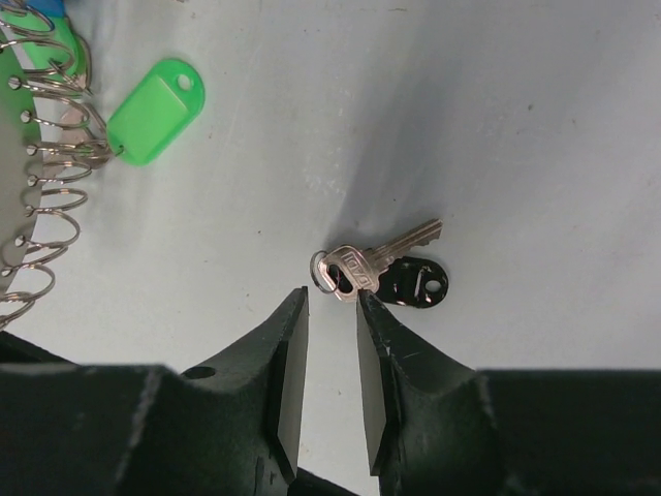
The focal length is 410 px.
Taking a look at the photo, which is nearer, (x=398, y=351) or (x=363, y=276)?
(x=398, y=351)

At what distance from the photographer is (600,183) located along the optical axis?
13.5cm

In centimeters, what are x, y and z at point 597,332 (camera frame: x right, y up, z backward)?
(10.4, -3.2, -15.8)

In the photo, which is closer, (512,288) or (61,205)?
(512,288)

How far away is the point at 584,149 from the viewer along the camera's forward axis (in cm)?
13.1

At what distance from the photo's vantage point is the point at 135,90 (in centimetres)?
15.1

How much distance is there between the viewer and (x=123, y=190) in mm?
175

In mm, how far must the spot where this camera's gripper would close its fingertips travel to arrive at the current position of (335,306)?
31

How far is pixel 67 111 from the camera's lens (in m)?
0.163

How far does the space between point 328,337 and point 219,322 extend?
0.055 m

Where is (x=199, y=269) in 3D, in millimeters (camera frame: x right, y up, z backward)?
(-62, -8, -185)

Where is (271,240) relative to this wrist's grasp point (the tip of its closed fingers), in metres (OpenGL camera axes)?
(-0.026, 0.021, -0.021)

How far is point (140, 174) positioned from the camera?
17.0cm

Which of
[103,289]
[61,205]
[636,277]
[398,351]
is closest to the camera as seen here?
[398,351]

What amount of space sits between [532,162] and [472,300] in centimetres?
5.8

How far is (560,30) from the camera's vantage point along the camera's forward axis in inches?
4.68

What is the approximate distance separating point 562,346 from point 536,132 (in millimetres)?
89

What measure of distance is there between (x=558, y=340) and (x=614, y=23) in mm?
114

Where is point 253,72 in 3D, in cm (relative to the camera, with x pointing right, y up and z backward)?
(-2.9, 6.3, -14.3)

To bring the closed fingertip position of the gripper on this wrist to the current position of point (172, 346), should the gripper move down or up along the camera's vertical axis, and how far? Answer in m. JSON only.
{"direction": "down", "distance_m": 0.034}

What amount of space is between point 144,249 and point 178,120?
0.218 feet

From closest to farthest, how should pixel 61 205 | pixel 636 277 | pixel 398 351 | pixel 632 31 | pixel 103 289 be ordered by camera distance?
pixel 398 351, pixel 632 31, pixel 636 277, pixel 61 205, pixel 103 289

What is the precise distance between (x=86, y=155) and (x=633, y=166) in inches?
8.07

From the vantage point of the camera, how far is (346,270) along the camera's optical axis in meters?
0.161

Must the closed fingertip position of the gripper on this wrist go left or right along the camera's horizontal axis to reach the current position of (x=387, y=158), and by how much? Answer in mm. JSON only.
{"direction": "right", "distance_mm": 20}

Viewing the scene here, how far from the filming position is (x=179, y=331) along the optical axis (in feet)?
0.675
